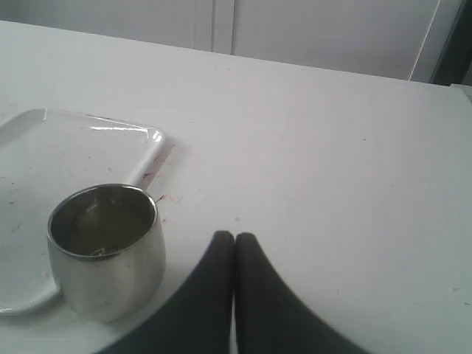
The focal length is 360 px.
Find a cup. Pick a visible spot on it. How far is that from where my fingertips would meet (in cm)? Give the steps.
Where the fingertips would meet: pixel (233, 255), depth ≈ 12.0 cm
Cup: pixel (105, 240), depth ≈ 29.0 cm
Ahead = object depth − fingertip depth = 29.0 − 12.0 = 17.0 cm
Right of the fingertips ≈ -10.2 cm
Down from the fingertips ≈ 3.2 cm
Straight-line distance = √(ahead² + right² + down²) = √(17.0² + (-10.2)² + 3.2²) = 20.1 cm
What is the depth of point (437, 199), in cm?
39.5
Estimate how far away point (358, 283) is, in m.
0.302
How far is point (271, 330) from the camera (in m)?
0.062
